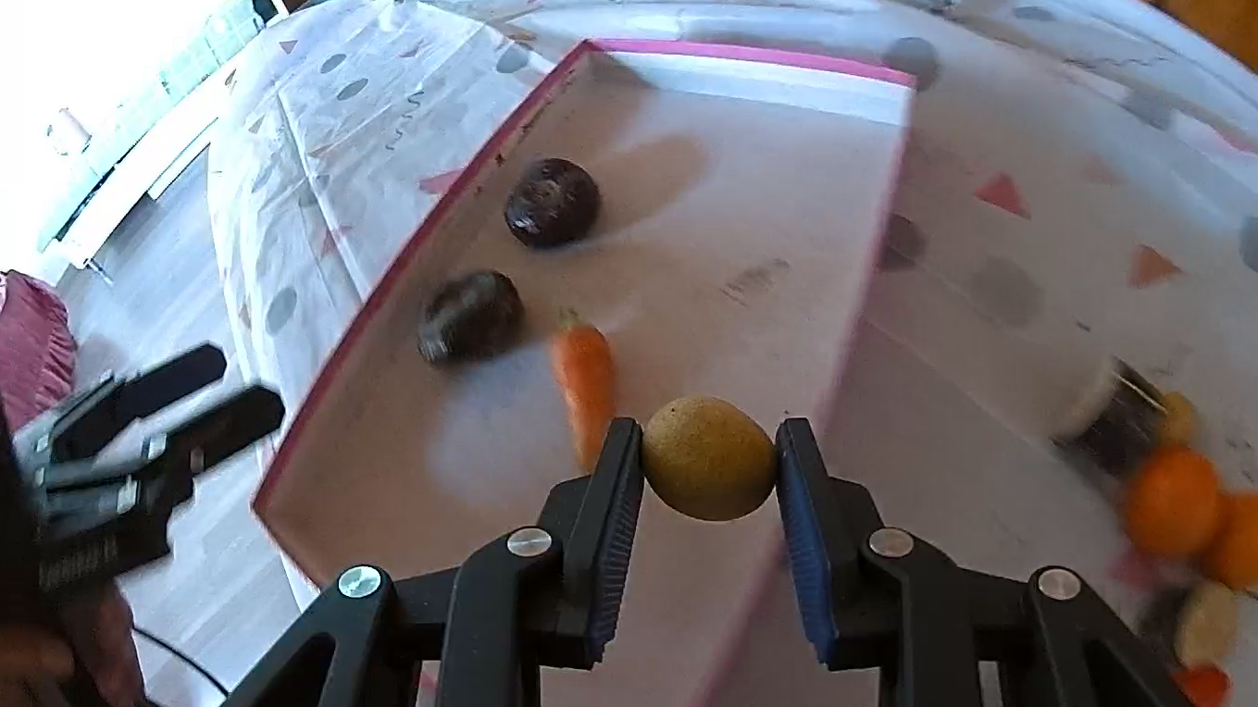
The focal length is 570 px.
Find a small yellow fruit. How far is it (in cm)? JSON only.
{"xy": [712, 465], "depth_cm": 10.9}
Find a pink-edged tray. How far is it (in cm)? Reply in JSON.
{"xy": [743, 168], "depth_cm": 26.1}
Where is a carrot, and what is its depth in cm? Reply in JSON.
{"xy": [583, 373], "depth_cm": 19.4}
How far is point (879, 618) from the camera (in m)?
0.067
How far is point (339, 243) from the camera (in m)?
0.287
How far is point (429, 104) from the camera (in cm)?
35.9
